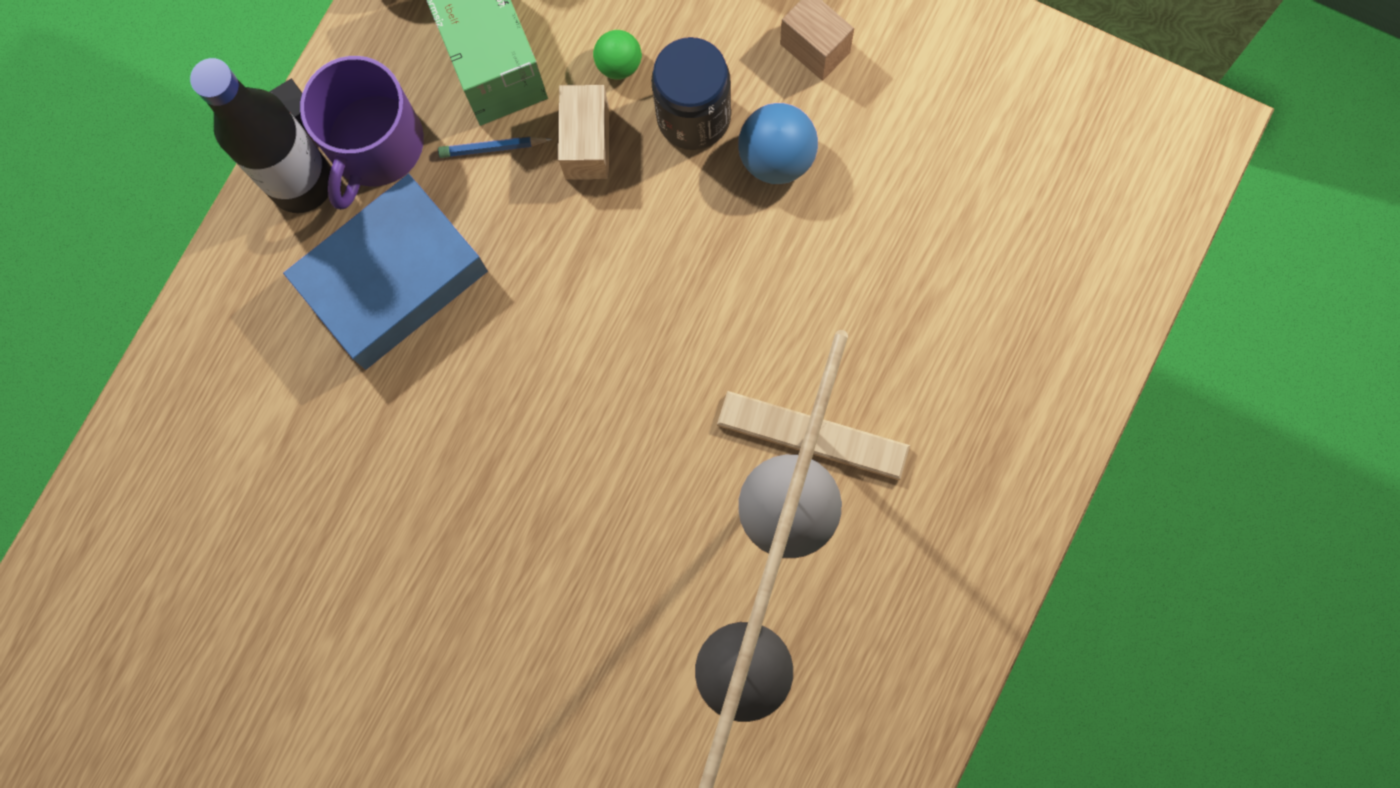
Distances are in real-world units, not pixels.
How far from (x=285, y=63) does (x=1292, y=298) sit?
1.485m

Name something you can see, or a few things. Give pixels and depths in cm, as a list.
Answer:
- ball (761, 676): 99.3 cm
- bottle (263, 139): 119.0 cm

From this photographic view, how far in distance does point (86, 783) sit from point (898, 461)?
0.720 metres

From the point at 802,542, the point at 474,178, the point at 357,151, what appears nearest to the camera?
the point at 802,542

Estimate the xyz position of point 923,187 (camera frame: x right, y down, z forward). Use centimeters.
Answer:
(19.5, -18.0, 132.7)

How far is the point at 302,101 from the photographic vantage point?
1.267m

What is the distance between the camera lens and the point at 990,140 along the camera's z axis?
133.4 cm

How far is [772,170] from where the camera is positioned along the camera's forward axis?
1.281m

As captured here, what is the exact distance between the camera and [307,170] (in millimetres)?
1274

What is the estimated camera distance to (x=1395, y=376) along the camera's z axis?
6.905ft

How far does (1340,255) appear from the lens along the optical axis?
2.139m

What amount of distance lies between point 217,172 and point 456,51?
3.465 feet

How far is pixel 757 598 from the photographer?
35.07 inches

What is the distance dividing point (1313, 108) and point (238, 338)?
158.5cm

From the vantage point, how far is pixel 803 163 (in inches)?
50.53

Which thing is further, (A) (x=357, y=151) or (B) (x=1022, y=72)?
(B) (x=1022, y=72)

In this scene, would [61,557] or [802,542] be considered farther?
[61,557]

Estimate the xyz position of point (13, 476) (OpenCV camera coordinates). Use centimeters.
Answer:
(-96.1, 11.5, 212.9)
